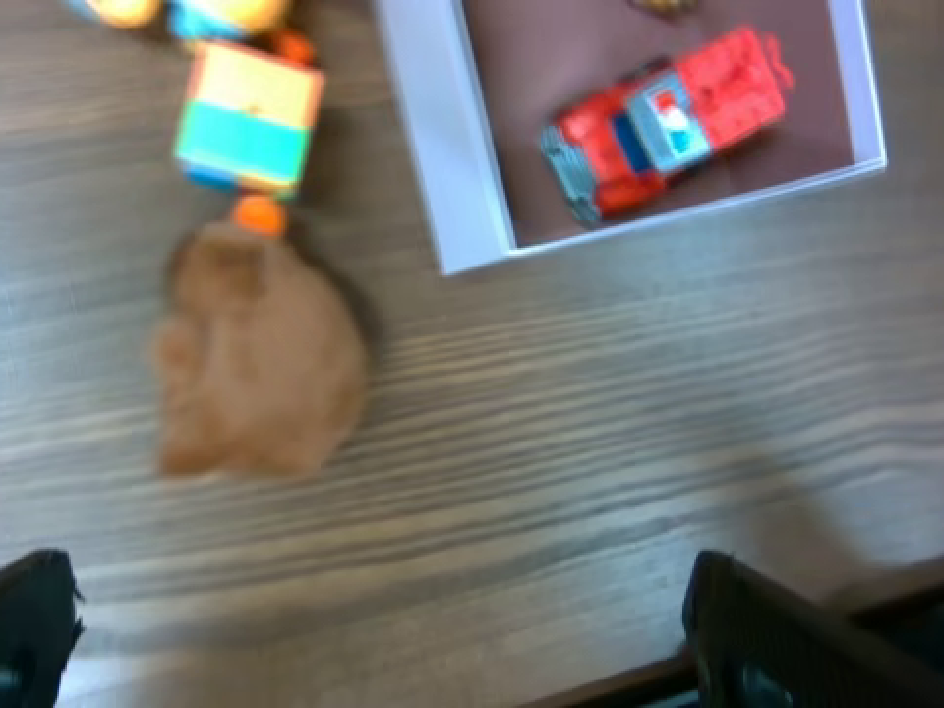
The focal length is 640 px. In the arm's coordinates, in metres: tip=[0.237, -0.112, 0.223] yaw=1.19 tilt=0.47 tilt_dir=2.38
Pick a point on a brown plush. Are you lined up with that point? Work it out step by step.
Brown plush: pixel (258, 347)
Where the gripper would land: (305, 428)
Gap right in the image ~ -0.019 m
Gap up in the image ~ 0.033 m
Image right, in the arm's axes = (cos(yaw), sin(yaw)) = (cos(1.19), sin(1.19)) = (0.372, 0.928)
Image up, in the arm's axes = (-sin(yaw), cos(yaw)) = (-0.928, 0.372)
Move = gap right * image right + gap up * image up = -0.019 * (0.372, 0.928) + 0.033 * (-0.928, 0.372) = (-0.038, -0.005) m
New position = tip + move = (0.237, -0.112) + (-0.038, -0.005) = (0.199, -0.117) m
Distance to move = sqrt((-0.038)**2 + (-0.005)**2) = 0.038 m
Lined up (within 0.02 m)? 0.038 >= 0.02, so no
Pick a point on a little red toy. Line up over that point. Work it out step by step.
Little red toy: pixel (651, 126)
Where the gripper would land: (305, 428)
Gap right in the image ~ 0.153 m
Gap up in the image ~ 0.134 m
Image right, in the arm's axes = (cos(yaw), sin(yaw)) = (cos(1.19), sin(1.19)) = (0.372, 0.928)
Image up, in the arm's axes = (-sin(yaw), cos(yaw)) = (-0.928, 0.372)
Move = gap right * image right + gap up * image up = 0.153 * (0.372, 0.928) + 0.134 * (-0.928, 0.372) = (-0.067, 0.192) m
New position = tip + move = (0.237, -0.112) + (-0.067, 0.192) = (0.170, 0.080) m
Distance to move = sqrt((-0.067)**2 + 0.192**2) = 0.203 m
Lined up before the move (within 0.02 m)? 0.203 >= 0.02, so no
